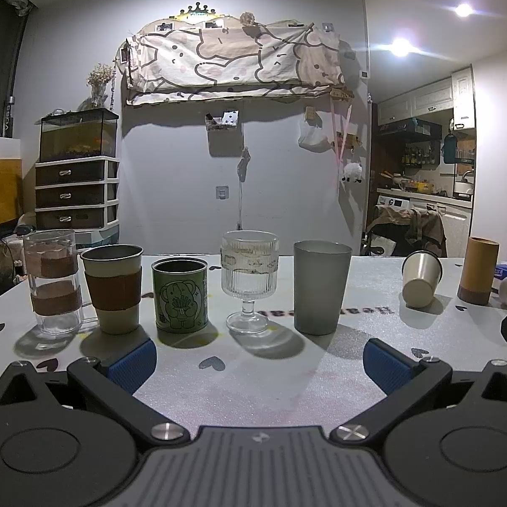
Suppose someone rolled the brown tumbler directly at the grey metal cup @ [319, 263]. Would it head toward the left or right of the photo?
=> Left.
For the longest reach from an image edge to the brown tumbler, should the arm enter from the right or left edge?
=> Left.
